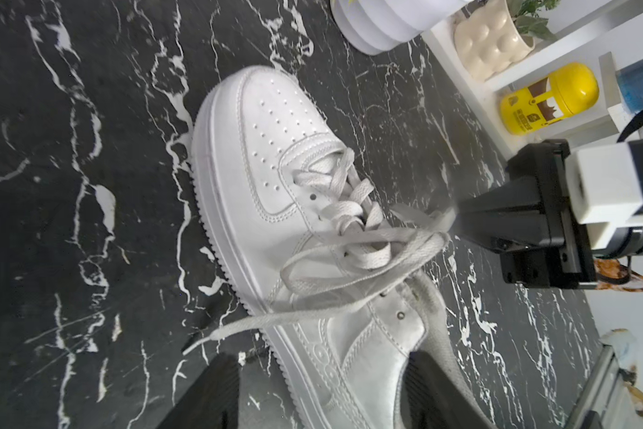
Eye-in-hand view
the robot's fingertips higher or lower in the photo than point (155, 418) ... Higher
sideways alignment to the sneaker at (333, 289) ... Right by 4 mm
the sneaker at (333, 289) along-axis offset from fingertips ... 66 mm
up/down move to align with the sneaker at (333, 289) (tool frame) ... Down by 31 mm
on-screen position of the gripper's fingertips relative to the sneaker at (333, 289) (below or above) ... Below
